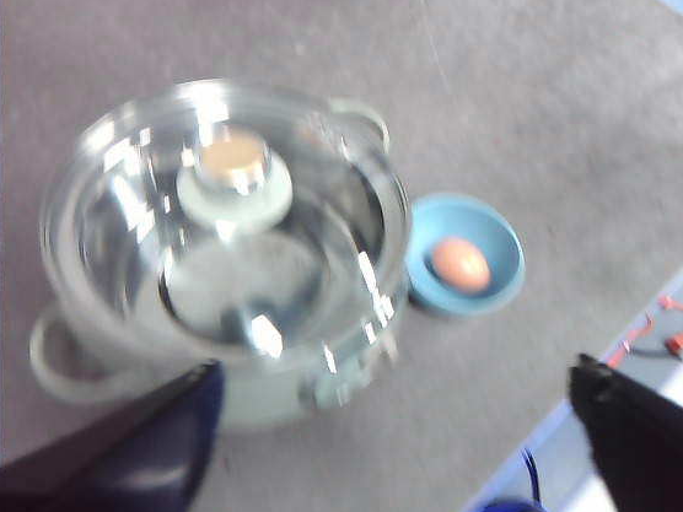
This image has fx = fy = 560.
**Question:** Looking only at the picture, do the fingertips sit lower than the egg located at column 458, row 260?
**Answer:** Yes.

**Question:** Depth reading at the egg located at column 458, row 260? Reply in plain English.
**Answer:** About 51 cm.

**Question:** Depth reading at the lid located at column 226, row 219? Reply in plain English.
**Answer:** About 34 cm.

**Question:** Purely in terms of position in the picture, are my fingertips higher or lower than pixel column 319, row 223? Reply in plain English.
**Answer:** In the picture, the fingertips appear lower than pixel column 319, row 223.

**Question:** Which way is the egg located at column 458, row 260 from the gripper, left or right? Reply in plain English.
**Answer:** That's right.

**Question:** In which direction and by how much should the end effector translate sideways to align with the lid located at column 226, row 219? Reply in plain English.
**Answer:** 11 cm left to line up with the lid located at column 226, row 219.

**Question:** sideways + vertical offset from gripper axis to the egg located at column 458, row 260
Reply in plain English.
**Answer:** The alignment correction needed for the egg located at column 458, row 260 in the gripper's own frame is 5 cm right and 10 cm down.

